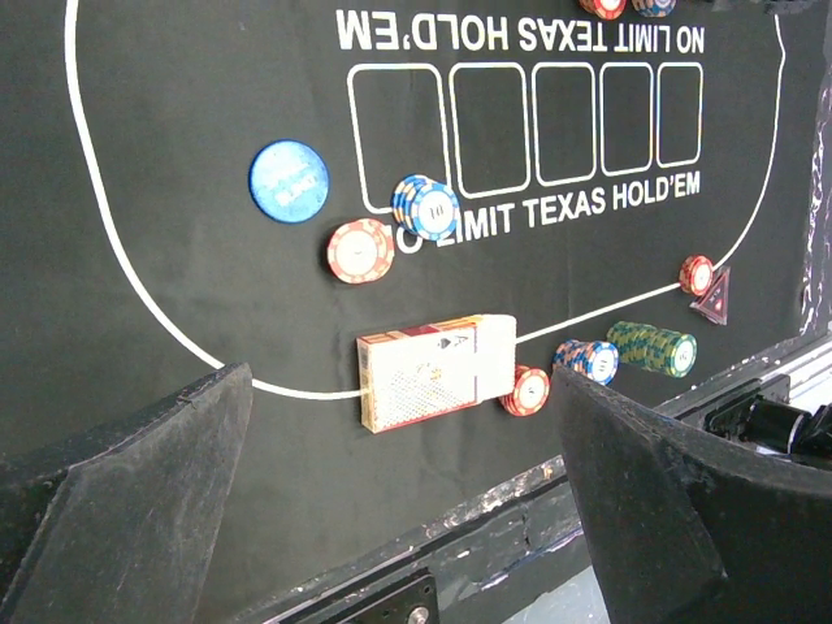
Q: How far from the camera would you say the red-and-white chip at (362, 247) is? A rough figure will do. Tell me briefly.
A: About 33 centimetres from the camera.
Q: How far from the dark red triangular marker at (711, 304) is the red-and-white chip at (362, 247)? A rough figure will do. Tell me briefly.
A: Around 45 centimetres.
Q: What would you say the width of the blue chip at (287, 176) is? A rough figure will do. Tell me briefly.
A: Looks like 5 centimetres.
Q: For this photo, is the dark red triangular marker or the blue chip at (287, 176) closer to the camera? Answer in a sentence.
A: The blue chip sits closer.
